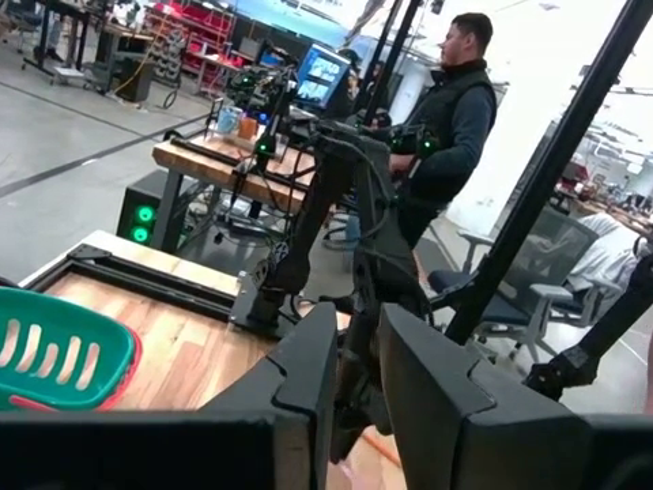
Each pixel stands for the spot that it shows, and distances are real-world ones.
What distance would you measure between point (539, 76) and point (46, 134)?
14.738 feet

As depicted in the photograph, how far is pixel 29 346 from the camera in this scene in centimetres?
58.7

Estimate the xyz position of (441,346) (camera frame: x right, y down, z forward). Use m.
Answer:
(0.021, 0.018, 0.079)

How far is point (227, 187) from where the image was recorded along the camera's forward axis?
1.806 m

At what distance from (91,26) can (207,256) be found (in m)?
4.433

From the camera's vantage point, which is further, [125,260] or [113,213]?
[113,213]

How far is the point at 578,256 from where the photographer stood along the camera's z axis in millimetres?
2539

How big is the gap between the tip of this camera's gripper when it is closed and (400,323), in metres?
0.019

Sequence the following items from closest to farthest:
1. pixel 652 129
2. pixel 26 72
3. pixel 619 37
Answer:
1. pixel 619 37
2. pixel 652 129
3. pixel 26 72

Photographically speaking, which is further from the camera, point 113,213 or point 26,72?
point 26,72

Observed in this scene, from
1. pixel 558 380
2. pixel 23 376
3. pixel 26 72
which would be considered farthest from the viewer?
pixel 26 72

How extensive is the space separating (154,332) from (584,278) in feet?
9.646

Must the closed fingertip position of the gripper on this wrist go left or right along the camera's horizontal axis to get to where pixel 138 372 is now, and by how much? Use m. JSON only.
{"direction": "left", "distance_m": 0.289}

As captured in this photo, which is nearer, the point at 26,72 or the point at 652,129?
the point at 652,129

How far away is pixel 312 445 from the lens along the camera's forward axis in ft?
0.216

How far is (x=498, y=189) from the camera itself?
4.390m

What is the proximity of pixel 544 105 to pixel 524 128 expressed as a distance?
25.9 centimetres

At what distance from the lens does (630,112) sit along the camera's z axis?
14.460 ft

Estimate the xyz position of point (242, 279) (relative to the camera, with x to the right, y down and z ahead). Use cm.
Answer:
(-18.3, 7.6, 96.3)

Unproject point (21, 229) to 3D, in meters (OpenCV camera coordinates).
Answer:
(-1.677, -0.086, 2.390)

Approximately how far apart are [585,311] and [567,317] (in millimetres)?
126

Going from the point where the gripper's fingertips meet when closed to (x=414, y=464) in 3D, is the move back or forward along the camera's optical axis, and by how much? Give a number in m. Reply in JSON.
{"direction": "back", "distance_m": 0.031}

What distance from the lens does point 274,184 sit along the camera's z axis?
6.086 feet

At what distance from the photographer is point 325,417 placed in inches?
3.26

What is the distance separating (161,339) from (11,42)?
671.9 centimetres

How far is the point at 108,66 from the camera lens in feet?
17.762

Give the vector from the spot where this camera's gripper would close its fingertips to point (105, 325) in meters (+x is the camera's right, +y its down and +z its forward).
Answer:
(-0.301, 0.087, 0.467)
